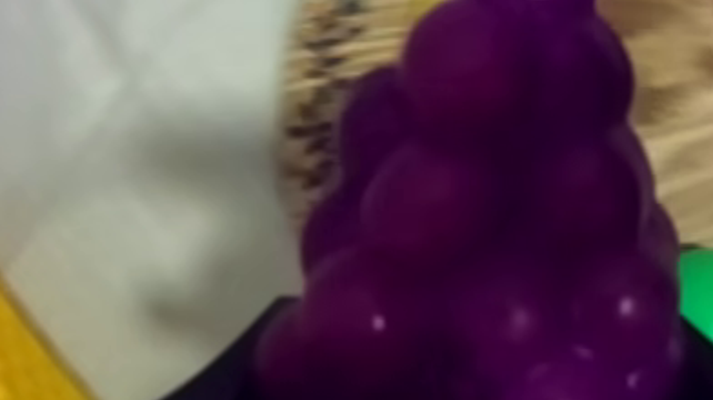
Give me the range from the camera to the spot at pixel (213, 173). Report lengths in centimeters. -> Around 34.5 centimeters
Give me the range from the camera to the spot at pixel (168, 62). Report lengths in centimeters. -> Around 34.3 centimeters
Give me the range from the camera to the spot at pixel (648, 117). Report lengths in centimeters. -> Around 29.9 centimeters
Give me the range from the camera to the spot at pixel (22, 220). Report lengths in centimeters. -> Around 37.3 centimeters
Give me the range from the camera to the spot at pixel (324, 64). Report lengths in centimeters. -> Around 31.8 centimeters
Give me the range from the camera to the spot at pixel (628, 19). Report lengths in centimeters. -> Around 29.5 centimeters
